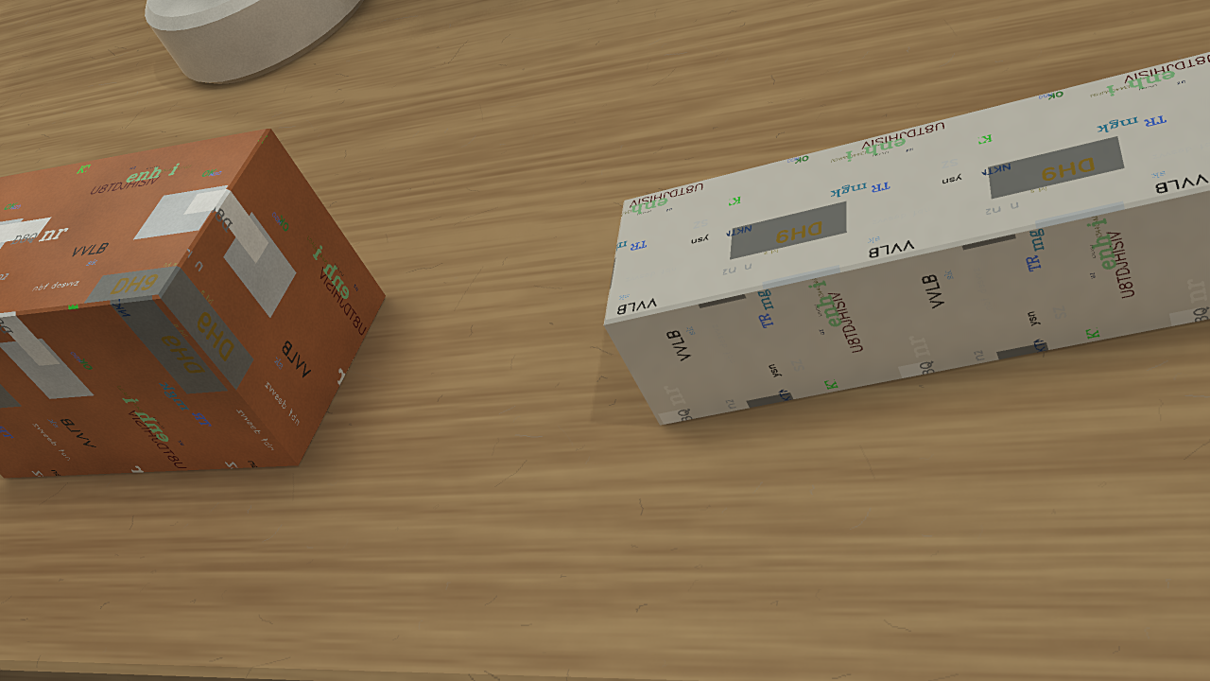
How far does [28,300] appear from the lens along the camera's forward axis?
1.309 ft

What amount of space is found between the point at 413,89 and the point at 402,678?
26.9 centimetres

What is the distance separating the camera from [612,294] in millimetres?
351

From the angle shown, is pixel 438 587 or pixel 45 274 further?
pixel 45 274

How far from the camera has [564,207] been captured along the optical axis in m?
0.454

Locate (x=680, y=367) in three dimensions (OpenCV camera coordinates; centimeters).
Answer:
(1.8, 0.7, 35.2)

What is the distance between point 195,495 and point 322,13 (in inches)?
9.92

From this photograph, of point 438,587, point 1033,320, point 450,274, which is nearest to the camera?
point 1033,320

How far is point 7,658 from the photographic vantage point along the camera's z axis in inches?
16.05

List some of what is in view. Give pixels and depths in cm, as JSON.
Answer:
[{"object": "box", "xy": [172, 311], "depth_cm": 37.6}]

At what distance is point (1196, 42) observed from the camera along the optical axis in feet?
1.280

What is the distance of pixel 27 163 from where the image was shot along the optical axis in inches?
25.39

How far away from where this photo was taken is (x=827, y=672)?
299 millimetres

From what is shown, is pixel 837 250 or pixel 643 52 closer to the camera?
pixel 837 250

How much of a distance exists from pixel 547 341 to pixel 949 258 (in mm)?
131

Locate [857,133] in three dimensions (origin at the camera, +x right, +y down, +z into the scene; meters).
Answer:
(0.073, -0.060, 0.421)

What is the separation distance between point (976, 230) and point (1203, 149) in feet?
0.160

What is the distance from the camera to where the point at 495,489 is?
37.7cm
